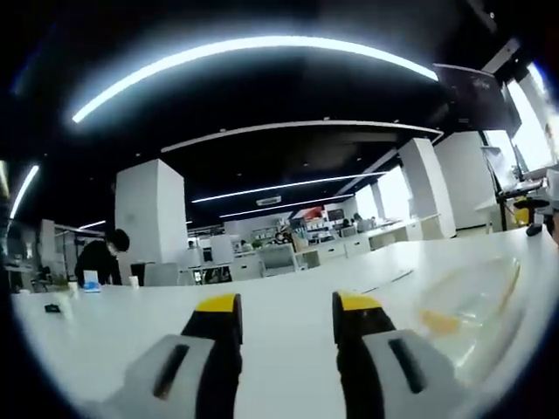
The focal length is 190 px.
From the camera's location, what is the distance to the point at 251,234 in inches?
198.36

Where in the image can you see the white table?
[131,323]

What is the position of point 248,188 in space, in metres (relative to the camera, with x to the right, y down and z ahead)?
(-0.947, -0.513, 4.802)

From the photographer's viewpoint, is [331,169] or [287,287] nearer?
[287,287]

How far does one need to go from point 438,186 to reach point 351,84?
3144 millimetres

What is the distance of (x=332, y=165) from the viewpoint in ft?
15.55

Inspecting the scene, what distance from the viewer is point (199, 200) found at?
4.73m

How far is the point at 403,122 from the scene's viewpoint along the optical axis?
3.14m

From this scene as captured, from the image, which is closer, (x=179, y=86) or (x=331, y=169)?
(x=179, y=86)

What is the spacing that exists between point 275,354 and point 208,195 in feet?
16.32

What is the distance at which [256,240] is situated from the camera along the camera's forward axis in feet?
16.48

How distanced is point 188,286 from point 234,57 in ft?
7.50

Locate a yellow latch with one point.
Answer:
(439, 322)

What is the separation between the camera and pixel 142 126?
1.95m

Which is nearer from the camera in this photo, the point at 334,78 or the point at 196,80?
the point at 196,80

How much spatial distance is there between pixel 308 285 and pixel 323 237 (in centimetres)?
398.8

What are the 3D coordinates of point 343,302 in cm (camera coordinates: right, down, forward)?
(3.2, 5.1, 8.7)

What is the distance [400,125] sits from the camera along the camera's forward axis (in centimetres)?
302.5

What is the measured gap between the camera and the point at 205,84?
1774 millimetres
